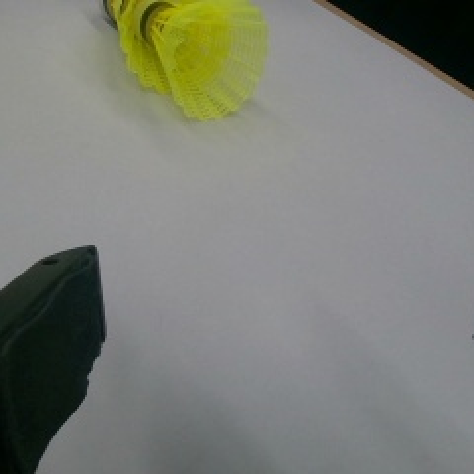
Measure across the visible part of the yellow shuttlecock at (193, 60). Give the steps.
Physical span ≈ 7.5 cm
Opposite edges: (129, 60), (263, 60)
Span in pixels = 263 - 129 = 134 px
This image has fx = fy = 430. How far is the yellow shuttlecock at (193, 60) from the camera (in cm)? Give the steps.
Distance from the camera = focal length · physical span / span in pixels = 430 · 7.5 / 134 = 24.1 cm
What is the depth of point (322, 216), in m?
0.21
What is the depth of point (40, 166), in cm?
18.0
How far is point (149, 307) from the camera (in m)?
0.15
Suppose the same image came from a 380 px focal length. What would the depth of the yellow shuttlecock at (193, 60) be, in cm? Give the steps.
Distance from the camera = focal length · physical span / span in pixels = 380 · 7.5 / 134 = 21.3 cm
